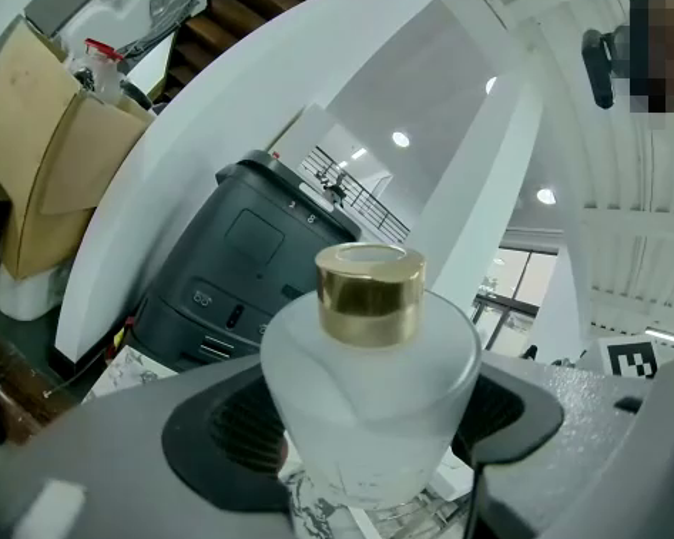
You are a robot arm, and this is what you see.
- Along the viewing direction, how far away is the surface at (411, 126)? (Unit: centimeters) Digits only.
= 436.3
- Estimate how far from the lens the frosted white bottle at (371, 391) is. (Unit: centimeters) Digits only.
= 6.7
